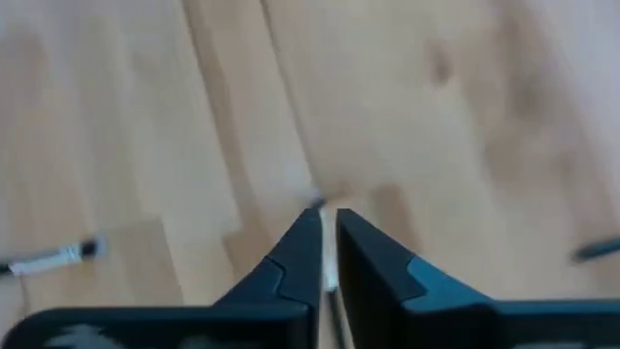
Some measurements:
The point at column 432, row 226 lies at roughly 0.199 meters from the camera.
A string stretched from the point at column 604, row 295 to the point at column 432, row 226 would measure 0.092 meters.
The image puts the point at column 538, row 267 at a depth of 0.196 meters.
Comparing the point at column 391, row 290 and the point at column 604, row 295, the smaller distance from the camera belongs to the point at column 391, row 290.
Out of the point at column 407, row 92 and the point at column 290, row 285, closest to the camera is the point at column 290, row 285.
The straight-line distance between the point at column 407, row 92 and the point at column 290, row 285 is 0.160 meters.
